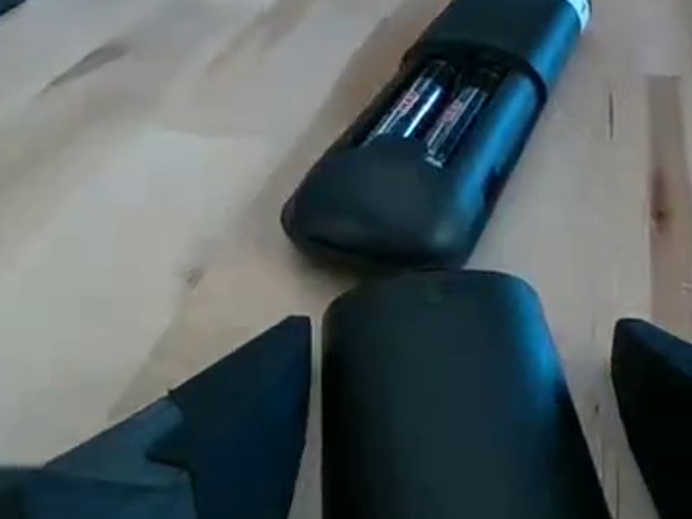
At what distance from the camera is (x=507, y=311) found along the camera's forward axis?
0.102 metres

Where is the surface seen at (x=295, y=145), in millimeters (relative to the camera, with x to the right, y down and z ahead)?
(-13, -30, 166)

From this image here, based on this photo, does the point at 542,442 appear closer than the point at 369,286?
Yes

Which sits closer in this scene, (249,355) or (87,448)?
(87,448)

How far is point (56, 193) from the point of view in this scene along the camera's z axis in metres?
0.159

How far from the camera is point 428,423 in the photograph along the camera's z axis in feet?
0.293

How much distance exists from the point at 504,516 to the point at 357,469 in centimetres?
2.1

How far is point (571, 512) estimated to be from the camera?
0.266 feet

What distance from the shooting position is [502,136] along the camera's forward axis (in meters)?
0.140

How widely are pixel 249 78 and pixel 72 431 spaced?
0.392 ft

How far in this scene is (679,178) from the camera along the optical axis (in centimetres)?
14.4

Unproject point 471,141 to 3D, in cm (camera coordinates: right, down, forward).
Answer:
(2.8, -2.6, 13.5)

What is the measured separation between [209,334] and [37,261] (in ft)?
0.153

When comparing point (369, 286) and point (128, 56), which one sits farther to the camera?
point (128, 56)

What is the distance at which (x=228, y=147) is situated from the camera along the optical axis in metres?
0.168

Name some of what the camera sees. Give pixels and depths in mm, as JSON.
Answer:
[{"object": "loose black battery cover", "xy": [448, 406], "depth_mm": 91}, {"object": "black plastic remote control", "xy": [448, 122], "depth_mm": 139}]

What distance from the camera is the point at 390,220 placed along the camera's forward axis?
0.123 m

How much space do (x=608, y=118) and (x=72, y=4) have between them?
200mm
